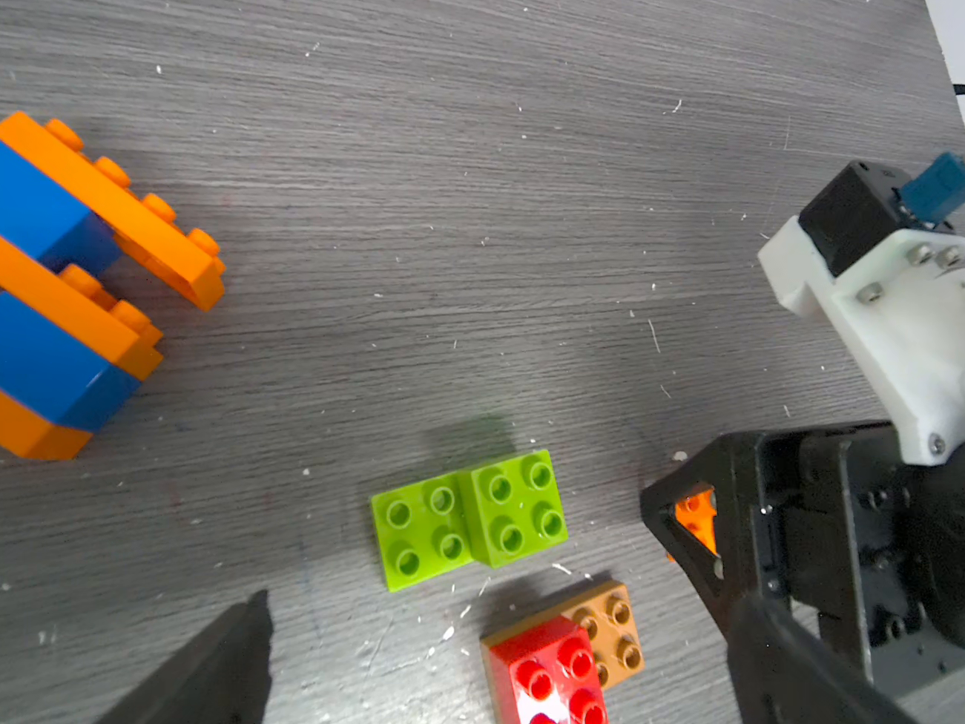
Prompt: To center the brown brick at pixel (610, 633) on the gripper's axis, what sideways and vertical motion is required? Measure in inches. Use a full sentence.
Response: Aligning the claw with the brown brick at pixel (610, 633) in gripper coordinates takes 1.9 in right and 3.7 in down.

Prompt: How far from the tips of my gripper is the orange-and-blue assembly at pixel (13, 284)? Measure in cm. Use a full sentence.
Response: Distance from the claw tips to the orange-and-blue assembly at pixel (13, 284) is estimated at 14.9 cm.

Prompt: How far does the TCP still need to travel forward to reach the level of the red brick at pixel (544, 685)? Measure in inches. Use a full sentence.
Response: The forward distance from the fingertips along the tool axis to the red brick at pixel (544, 685) is 1.6 in.

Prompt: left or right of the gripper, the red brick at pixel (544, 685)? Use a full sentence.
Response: The side of the gripper that the red brick at pixel (544, 685) is on is the right.

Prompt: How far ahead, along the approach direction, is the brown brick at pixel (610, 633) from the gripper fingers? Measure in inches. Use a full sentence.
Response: Ignoring sideways offset, the brown brick at pixel (610, 633) is ahead of the fingertips along the approach axis by 2.7 in.

